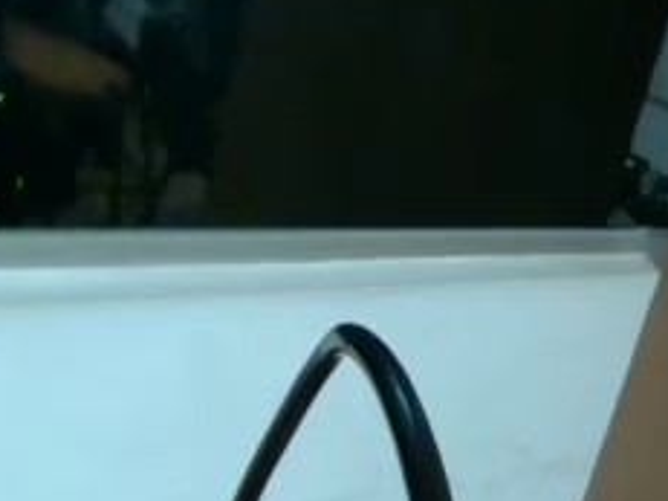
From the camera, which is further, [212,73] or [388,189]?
[388,189]

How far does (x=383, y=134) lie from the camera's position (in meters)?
0.770

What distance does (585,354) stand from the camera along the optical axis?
939mm

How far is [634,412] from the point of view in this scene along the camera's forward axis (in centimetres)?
99.0

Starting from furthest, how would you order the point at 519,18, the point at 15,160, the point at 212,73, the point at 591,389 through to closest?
the point at 591,389, the point at 519,18, the point at 212,73, the point at 15,160

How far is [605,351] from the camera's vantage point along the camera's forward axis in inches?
37.78

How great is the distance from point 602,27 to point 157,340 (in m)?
0.517

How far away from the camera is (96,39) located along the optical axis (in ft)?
2.023

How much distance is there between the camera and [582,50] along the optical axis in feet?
2.851

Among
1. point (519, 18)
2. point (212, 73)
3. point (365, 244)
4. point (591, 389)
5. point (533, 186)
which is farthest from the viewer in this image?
point (591, 389)

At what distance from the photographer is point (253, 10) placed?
2.196 ft

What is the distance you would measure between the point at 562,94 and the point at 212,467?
18.34 inches

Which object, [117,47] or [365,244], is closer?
[117,47]

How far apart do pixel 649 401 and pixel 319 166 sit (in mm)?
477

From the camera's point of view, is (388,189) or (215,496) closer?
(215,496)

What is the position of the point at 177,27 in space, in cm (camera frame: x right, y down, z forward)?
(-10.0, -14.6, 64.4)

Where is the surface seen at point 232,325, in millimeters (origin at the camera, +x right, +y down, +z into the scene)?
(-67, 52, 657)

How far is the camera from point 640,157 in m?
0.965

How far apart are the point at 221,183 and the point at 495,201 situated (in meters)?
0.290

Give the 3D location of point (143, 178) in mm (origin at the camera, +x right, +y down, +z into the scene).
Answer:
(-127, -48, 663)

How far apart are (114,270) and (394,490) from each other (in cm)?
36.6

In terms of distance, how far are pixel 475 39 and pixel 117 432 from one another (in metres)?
0.427

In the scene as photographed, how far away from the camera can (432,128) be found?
799 millimetres
